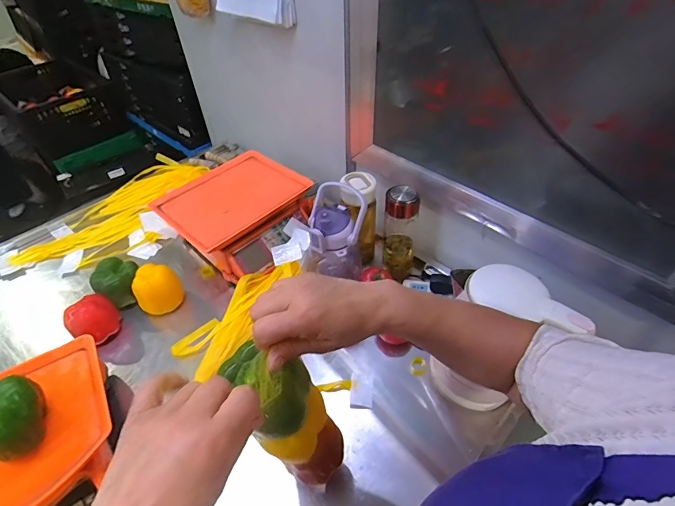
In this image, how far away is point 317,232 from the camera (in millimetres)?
661

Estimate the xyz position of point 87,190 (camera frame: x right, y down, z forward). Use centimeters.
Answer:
(-97.8, -24.5, 144.5)

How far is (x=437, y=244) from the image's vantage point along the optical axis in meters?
0.847

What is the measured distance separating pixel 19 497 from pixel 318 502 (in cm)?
37.3

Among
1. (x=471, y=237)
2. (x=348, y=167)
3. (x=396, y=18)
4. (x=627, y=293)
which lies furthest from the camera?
(x=348, y=167)

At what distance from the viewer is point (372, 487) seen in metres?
0.540

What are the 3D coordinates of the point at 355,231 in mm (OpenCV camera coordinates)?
(34, -39, 683)

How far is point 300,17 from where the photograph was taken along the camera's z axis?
776mm

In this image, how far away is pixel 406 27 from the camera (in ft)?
2.108

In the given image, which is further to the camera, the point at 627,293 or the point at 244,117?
the point at 244,117

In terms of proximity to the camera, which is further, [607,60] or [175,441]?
[607,60]

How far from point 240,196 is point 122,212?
0.399m

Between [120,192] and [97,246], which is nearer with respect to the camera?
[97,246]

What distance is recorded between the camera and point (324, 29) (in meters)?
0.736

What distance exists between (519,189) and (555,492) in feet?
2.414

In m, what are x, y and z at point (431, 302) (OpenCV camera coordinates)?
(0.095, 0.050, 0.372)

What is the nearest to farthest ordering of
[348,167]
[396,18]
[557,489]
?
1. [557,489]
2. [396,18]
3. [348,167]

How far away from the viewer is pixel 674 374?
0.227 metres

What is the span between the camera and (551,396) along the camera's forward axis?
1.045 feet

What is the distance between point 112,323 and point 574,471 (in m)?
0.756

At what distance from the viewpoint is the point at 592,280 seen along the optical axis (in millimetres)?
590

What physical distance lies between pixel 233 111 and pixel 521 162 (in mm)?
885

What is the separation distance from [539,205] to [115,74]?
1.741m
